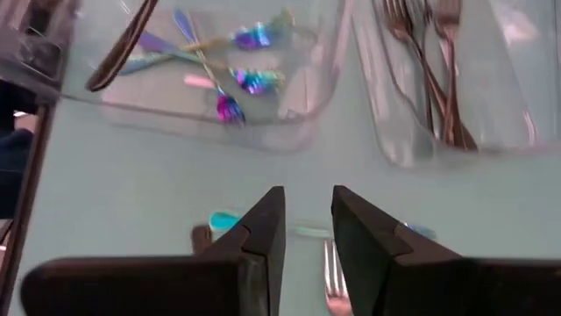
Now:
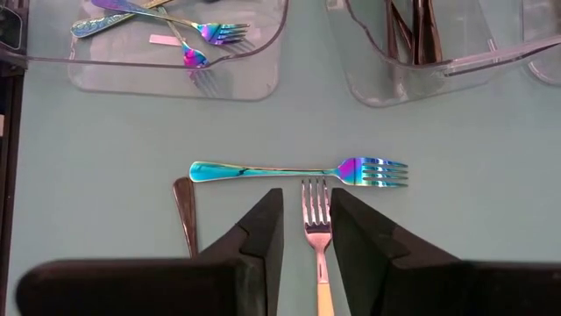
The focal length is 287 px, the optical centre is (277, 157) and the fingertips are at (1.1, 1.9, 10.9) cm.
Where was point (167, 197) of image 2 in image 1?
[183, 244]
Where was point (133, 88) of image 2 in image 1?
[163, 130]
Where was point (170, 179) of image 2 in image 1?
[188, 225]
